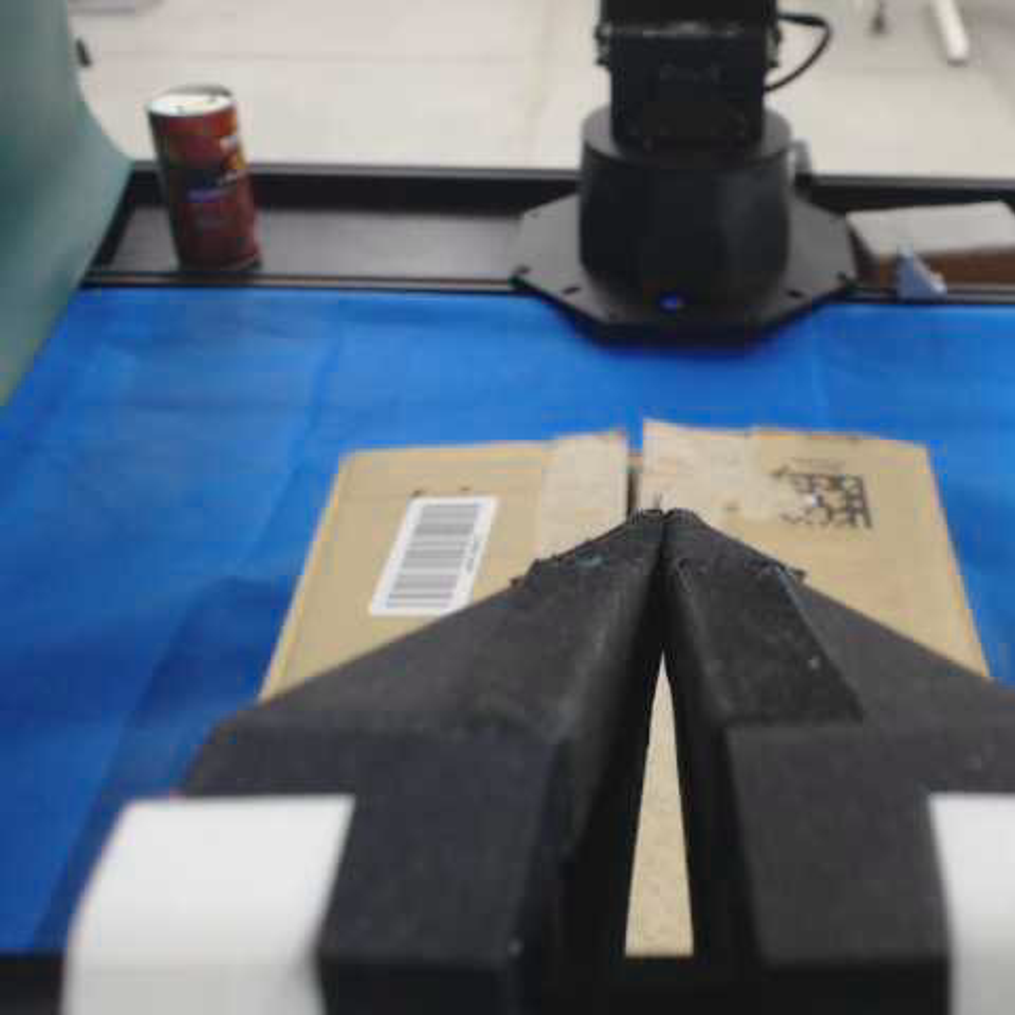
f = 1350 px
The estimated length of the red can @ (201, 144) is 10.5cm.
From the viewpoint of this photo, the red can @ (201, 144) is 74.6cm away.
The span of the red can @ (201, 144) from edge to edge is 4.7cm.
